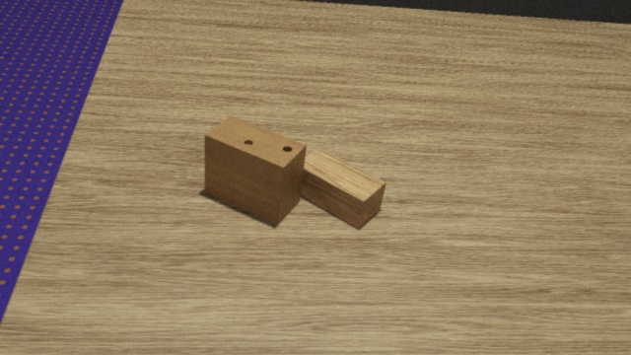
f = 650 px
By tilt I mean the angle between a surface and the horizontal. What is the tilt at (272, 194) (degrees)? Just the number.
90
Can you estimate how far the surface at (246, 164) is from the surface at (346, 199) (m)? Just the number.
0.103
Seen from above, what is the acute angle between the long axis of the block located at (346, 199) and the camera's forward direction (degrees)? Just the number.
58
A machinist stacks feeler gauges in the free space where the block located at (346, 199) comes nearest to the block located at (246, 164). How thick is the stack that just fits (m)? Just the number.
0.007
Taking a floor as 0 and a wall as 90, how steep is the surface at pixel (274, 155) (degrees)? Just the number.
0
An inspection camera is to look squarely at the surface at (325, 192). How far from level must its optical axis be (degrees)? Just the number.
0
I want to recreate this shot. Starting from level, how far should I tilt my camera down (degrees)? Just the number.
37
